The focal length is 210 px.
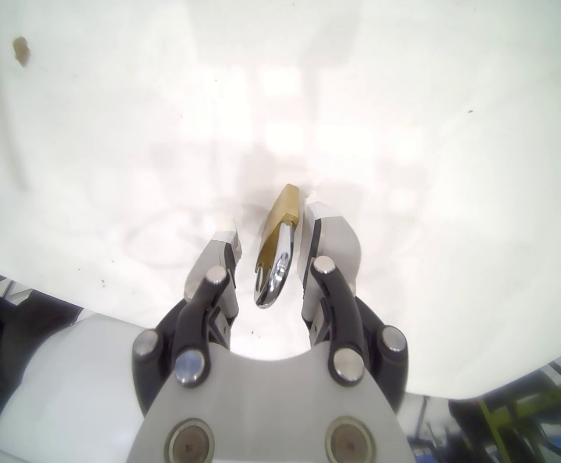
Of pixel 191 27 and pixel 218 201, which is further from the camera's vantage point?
pixel 218 201

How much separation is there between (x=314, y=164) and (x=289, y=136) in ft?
0.068

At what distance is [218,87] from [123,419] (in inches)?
14.68

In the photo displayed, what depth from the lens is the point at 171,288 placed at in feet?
0.621

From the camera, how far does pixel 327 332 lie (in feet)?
0.217

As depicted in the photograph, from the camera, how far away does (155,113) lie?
0.354ft

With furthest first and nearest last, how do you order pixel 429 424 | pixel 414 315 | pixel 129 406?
pixel 429 424 > pixel 129 406 > pixel 414 315

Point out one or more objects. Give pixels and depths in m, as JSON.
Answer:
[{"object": "lock", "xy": [285, 209], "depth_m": 0.100}]

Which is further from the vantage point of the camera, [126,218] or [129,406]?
[129,406]

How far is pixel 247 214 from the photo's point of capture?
0.455ft

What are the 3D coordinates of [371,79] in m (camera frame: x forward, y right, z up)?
(0.092, 0.044, 0.065)

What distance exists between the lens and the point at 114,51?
0.093 metres

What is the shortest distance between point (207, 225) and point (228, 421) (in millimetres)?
114

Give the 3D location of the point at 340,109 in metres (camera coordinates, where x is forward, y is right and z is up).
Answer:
(0.100, 0.032, 0.055)

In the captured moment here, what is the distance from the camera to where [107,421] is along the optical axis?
0.749ft

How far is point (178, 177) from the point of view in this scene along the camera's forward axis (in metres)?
0.128

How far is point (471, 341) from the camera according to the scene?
202mm

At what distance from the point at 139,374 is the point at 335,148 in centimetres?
12.3
